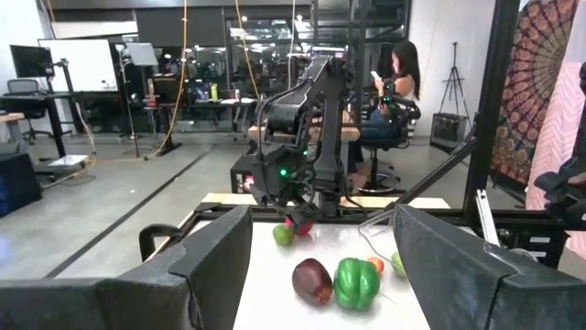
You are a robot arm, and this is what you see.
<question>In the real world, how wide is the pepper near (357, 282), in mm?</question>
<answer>~75 millimetres</answer>
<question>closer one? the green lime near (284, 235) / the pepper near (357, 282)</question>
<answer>The pepper</answer>
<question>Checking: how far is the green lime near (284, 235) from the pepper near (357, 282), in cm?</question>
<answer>~23.6 centimetres</answer>
